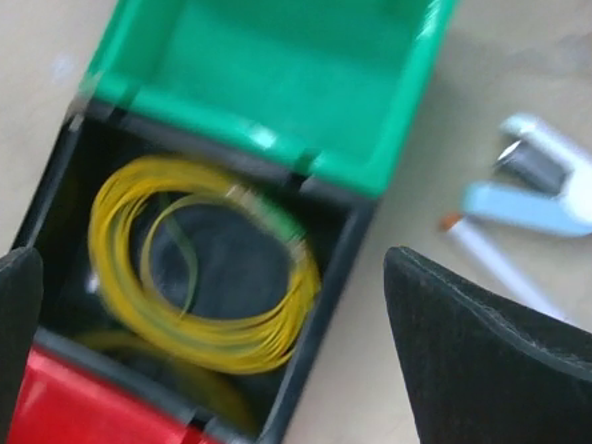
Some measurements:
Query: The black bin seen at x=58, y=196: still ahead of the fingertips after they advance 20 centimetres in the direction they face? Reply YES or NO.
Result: NO
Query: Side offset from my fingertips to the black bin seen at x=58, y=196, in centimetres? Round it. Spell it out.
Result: left by nine centimetres
